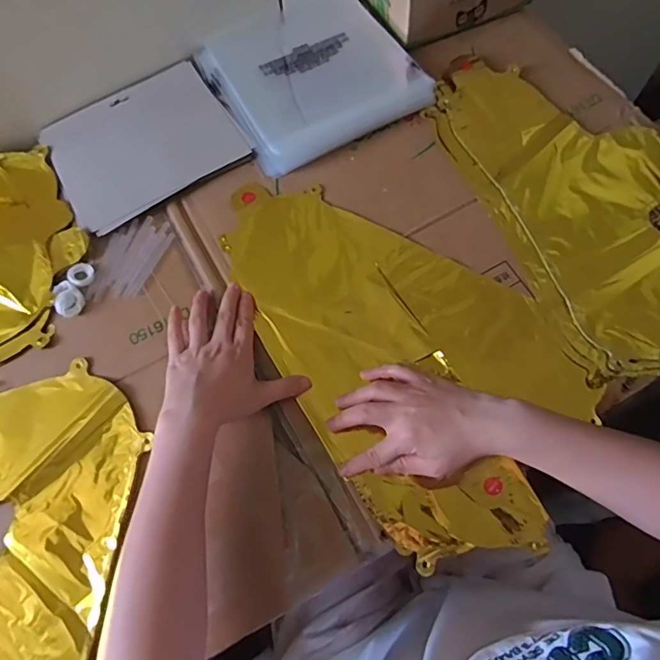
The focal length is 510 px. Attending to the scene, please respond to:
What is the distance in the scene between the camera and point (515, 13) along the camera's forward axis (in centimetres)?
64.6

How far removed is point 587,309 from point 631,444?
147 mm

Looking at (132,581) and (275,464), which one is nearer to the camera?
(132,581)

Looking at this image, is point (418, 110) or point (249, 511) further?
point (418, 110)

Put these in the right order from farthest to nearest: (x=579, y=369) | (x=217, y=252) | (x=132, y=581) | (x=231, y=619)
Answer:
(x=217, y=252)
(x=579, y=369)
(x=231, y=619)
(x=132, y=581)

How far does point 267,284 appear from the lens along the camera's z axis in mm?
522

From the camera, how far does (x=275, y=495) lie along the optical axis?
45.3 centimetres

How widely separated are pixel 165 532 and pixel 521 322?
0.365 m

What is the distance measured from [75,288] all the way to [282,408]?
0.818 ft

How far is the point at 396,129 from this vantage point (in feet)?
1.928

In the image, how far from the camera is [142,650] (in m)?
0.326

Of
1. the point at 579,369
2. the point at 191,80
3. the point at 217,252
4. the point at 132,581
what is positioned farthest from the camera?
the point at 191,80

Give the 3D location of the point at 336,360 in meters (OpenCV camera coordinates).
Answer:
(0.006, 0.029, 0.491)

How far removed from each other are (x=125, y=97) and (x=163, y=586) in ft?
1.782

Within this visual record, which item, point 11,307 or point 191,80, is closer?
point 11,307

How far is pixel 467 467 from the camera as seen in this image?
453 mm

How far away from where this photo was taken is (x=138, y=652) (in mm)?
326

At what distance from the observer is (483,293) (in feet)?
1.676

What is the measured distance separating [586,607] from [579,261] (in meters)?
0.328

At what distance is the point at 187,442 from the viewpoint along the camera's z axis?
39.6 cm

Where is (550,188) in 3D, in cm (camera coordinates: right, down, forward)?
(23.7, -15.1, 54.7)

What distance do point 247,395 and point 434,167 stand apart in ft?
1.059

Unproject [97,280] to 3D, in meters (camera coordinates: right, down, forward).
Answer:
(-0.241, -0.051, 0.529)
